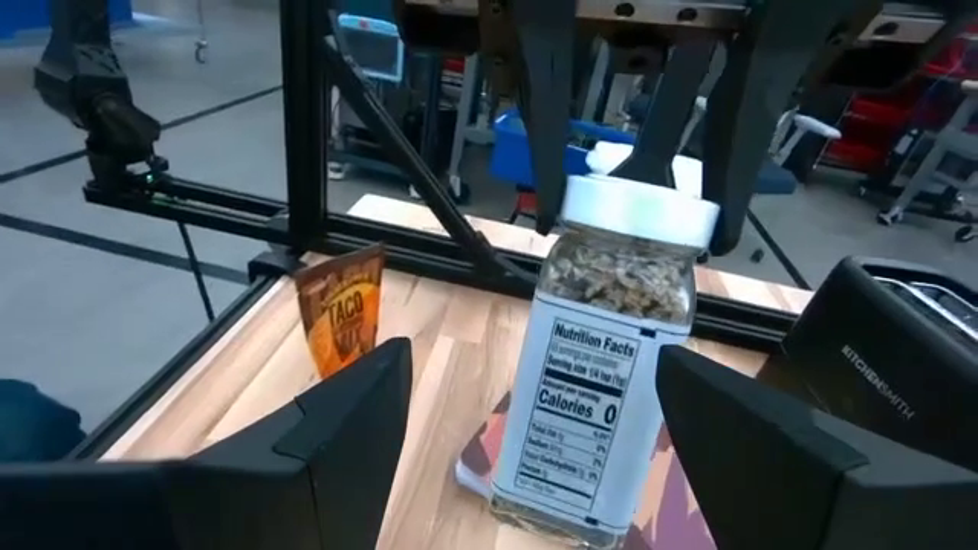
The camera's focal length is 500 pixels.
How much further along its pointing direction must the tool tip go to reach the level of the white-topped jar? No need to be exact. 2 centimetres or so.
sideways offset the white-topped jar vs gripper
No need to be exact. Something like 2 centimetres to the right.
